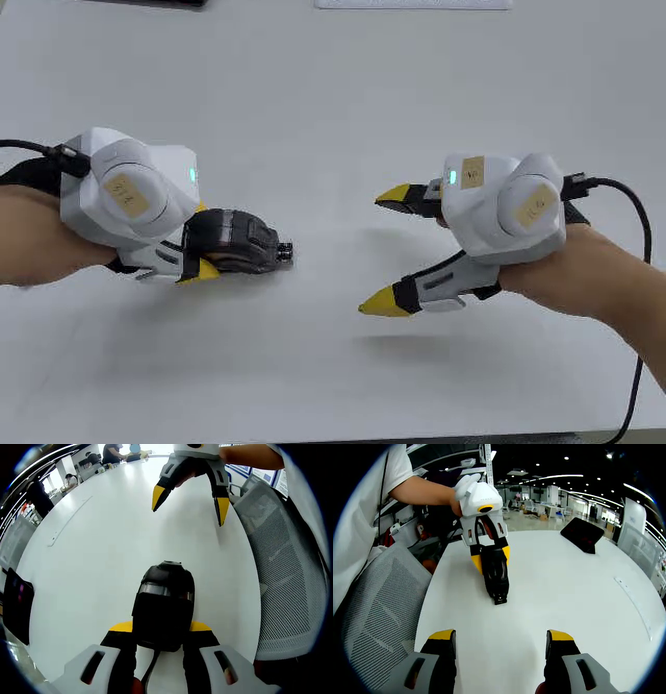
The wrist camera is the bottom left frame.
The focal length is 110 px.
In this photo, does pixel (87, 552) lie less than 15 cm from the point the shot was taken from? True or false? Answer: False.
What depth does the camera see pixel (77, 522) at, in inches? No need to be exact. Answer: 10 in.
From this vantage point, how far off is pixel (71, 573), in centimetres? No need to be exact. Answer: 18 cm.
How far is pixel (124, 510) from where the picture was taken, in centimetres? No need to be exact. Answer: 26 cm.
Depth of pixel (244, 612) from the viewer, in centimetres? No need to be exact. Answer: 14 cm.
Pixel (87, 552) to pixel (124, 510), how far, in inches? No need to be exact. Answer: 6 in.
